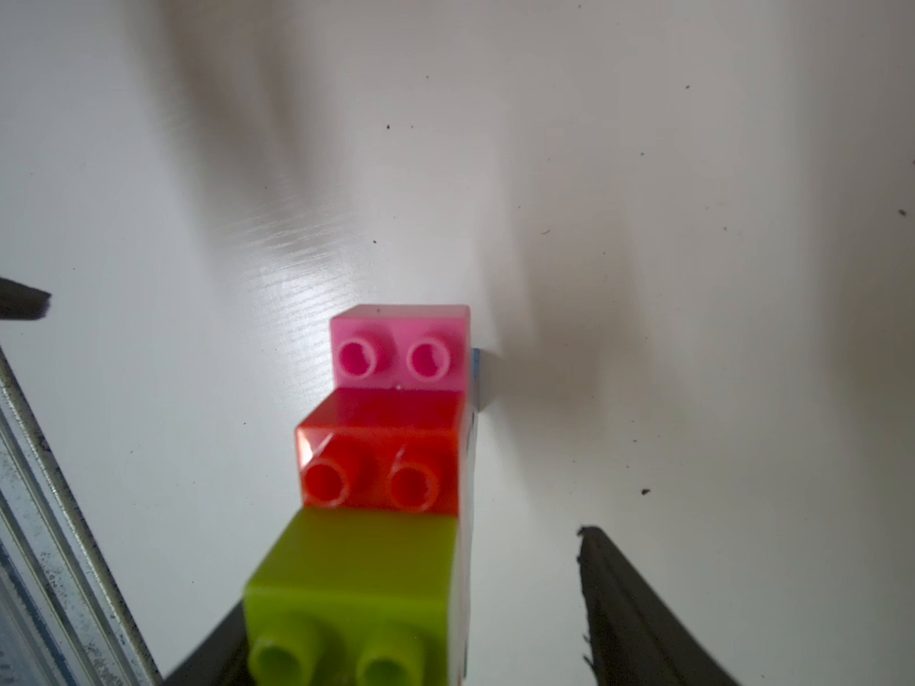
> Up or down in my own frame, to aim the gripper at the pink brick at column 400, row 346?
up
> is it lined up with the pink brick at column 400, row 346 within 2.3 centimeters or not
No
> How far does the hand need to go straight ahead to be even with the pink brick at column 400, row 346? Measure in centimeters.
1.3
